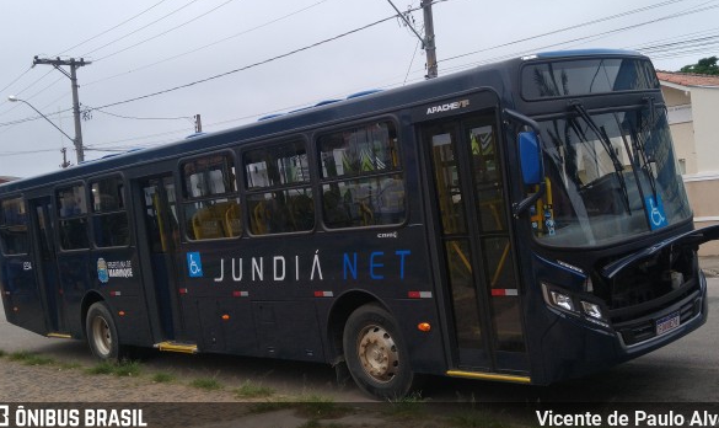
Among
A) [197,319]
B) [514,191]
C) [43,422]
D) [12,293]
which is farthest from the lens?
[12,293]

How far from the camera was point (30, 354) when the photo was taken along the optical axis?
1322 cm

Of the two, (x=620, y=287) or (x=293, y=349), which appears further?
(x=293, y=349)

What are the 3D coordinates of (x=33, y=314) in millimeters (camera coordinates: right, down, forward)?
(-5550, 1707, 14078)

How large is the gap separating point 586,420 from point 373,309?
2376 mm

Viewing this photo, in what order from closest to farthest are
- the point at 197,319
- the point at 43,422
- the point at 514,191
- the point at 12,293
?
the point at 514,191 → the point at 43,422 → the point at 197,319 → the point at 12,293

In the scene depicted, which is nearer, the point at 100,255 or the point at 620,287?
the point at 620,287

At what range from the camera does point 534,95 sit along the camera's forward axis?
6.88 m

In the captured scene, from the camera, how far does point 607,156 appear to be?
7.12 metres

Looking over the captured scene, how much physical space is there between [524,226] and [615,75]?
1834 millimetres

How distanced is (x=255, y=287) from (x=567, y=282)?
4120mm

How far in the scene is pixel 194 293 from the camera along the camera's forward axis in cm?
1059

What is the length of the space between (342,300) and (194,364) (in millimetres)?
4202

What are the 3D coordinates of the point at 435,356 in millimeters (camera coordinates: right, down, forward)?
(699, 1302, 7605)

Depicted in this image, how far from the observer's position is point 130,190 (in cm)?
1163

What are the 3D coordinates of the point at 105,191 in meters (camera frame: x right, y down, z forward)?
(-3.76, -0.34, 12.21)

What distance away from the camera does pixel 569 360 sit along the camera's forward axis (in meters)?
6.65

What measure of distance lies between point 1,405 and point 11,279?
5.66m

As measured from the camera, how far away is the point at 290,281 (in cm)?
910

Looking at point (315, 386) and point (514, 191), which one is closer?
point (514, 191)

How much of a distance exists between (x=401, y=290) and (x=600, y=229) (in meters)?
1.98

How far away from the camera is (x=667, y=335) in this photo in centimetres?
720

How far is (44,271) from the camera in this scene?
45.0ft
